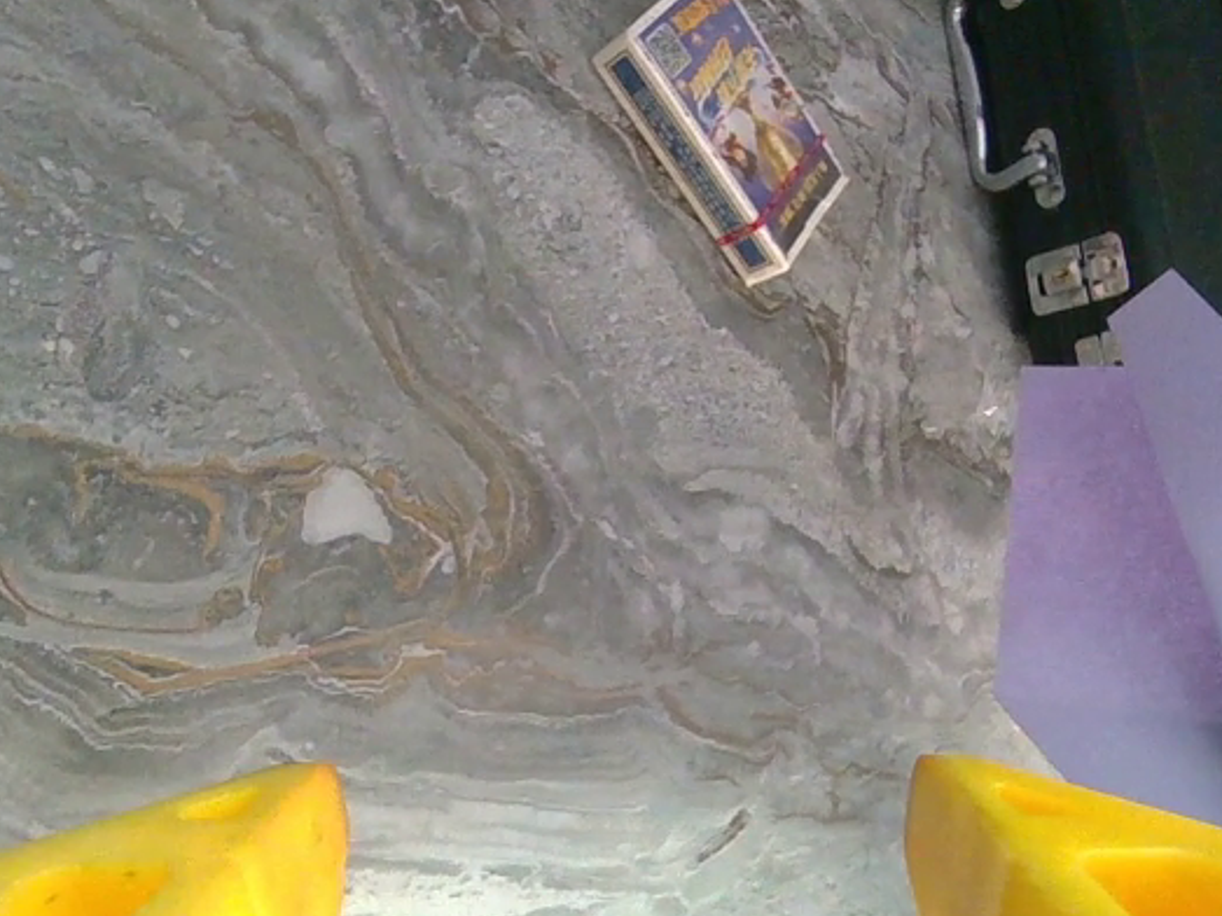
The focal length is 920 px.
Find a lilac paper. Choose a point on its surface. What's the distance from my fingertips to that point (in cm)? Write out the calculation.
Where the fingertips would meet: at (622, 811), depth ≈ 9.3 cm
Lilac paper: at (1115, 681), depth ≈ 23.2 cm
Forward = object depth - fingertip depth = 23.2 - 9.3 = 13.9 cm
Right of the fingertips ≈ 12.8 cm
Down from the fingertips ≈ 2.0 cm
Straight-line distance = sqrt(forward^2 + right^2 + down^2) = sqrt(13.9^2 + 12.8^2 + 2.0^2) = 19.0 cm
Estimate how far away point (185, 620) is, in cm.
18.4
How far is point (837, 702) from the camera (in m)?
0.311
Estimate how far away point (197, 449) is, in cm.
19.0
